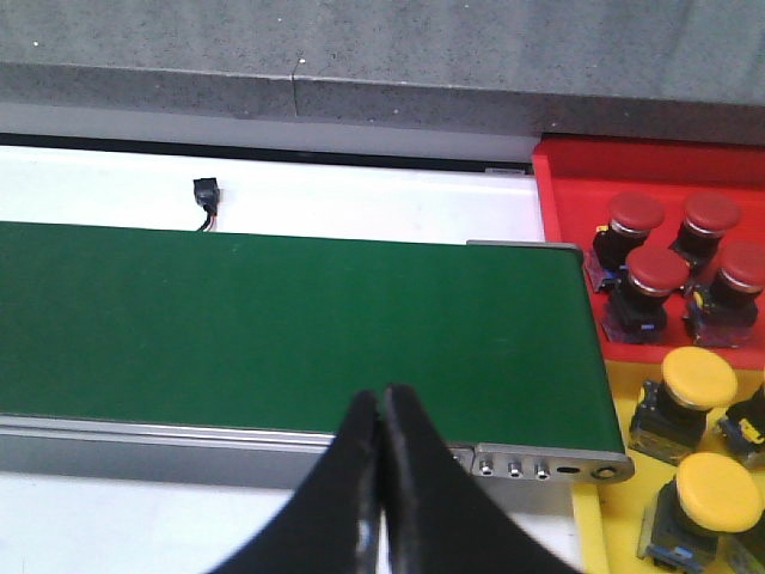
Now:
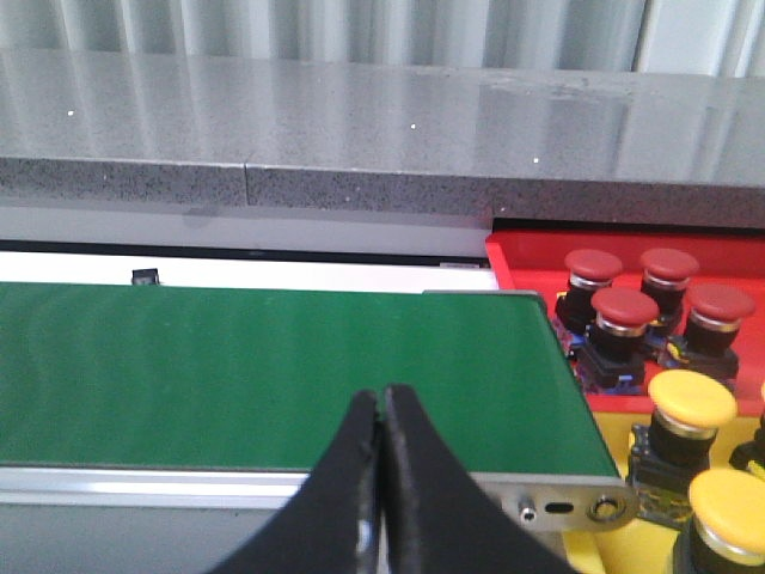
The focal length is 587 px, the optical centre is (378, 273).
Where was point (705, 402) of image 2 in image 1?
[709, 384]
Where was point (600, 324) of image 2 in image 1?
[631, 281]
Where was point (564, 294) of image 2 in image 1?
[604, 230]
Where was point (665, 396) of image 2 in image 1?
[674, 375]
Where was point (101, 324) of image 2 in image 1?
[183, 275]
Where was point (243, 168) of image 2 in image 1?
[291, 79]
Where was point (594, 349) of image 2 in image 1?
[622, 297]
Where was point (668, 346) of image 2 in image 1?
[694, 293]
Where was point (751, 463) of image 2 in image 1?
[743, 421]
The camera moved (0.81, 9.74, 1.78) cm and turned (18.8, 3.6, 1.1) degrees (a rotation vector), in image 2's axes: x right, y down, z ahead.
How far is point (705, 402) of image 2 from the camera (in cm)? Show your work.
Same point in image 1: (709, 384)
Lens distortion: small
With the camera's turn undone = (709, 384) rotated by (-18.8, -3.6, -1.1) degrees = (703, 590)
Disparity in y = 590 - 402 = 188 px
Pixels from centre = 590 - 273 = 317 px
Depth = (focal length * move down - pixels from centre * move ahead) / disparity = (587 * 9.74 - 317 * 1.78) / 188 = (5717.38 - 564.26) / 188 = 5153.12 / 188 = 27.4 cm
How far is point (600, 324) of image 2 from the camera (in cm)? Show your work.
Same point in image 1: (631, 281)
Lens distortion: small
With the camera's turn undone = (631, 281) rotated by (-18.8, -3.6, -1.1) degrees = (603, 474)
Disparity in y = 474 - 324 = 150 px
Pixels from centre = 474 - 273 = 201 px
Depth = (focal length * move down - pixels from centre * move ahead) / disparity = (587 * 9.74 - 201 * 1.78) / 150 = (5717.38 - 357.78) / 150 = 5359.6 / 150 = 35.7 cm
